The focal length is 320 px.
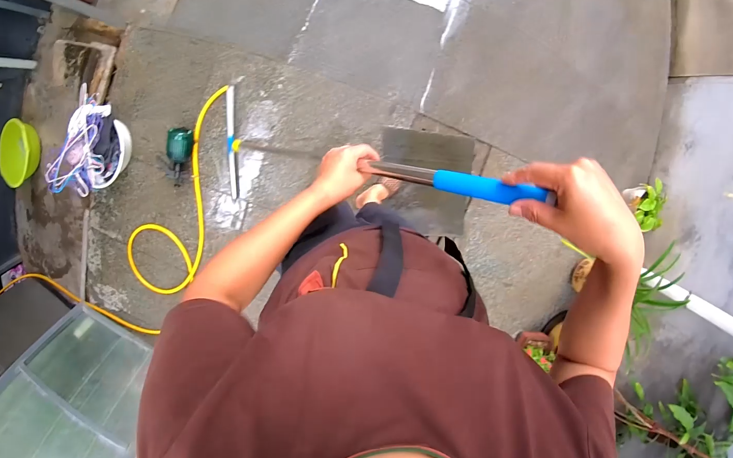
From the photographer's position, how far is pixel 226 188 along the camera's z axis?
1.265m

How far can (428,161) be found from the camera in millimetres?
1342

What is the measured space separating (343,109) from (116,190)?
4.003 feet

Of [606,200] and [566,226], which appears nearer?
[606,200]

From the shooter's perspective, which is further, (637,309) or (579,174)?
(637,309)

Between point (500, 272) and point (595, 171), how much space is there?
145.3cm

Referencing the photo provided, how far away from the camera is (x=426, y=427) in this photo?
212 mm

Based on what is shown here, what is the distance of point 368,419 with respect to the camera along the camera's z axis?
0.705 feet

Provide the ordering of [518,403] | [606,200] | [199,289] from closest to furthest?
[606,200]
[518,403]
[199,289]

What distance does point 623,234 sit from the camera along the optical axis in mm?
206

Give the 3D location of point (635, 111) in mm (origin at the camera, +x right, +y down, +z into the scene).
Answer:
(1615, -650, 1297)

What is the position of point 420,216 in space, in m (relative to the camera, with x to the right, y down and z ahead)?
(0.239, -0.057, 1.415)

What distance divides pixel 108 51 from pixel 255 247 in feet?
4.942

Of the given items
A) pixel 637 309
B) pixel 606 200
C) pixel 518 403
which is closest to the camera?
pixel 606 200

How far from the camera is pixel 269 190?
4.286ft

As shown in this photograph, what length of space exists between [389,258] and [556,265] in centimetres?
158.8

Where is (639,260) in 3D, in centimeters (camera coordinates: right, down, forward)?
(25.2, 3.8, 21.3)

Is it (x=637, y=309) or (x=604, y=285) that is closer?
(x=604, y=285)

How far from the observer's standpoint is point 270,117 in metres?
1.234

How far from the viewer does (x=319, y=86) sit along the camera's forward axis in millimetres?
1212

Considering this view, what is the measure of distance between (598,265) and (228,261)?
432 mm

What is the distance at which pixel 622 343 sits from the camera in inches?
10.66

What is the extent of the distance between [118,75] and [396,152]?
145.3 cm
